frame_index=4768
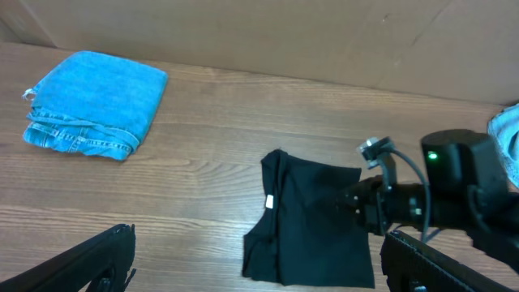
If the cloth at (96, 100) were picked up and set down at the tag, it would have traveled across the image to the right.
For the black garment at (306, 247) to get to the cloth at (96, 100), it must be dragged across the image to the left.
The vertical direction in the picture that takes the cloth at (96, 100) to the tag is down.
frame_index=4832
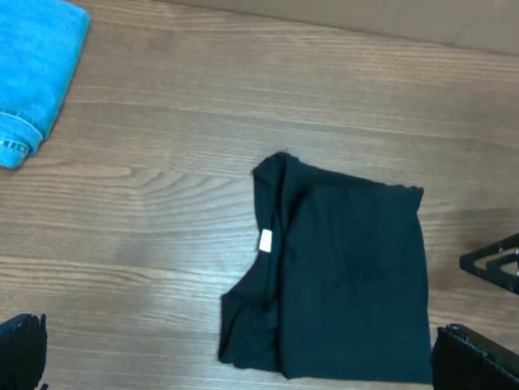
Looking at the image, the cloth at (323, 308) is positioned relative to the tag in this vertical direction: down.
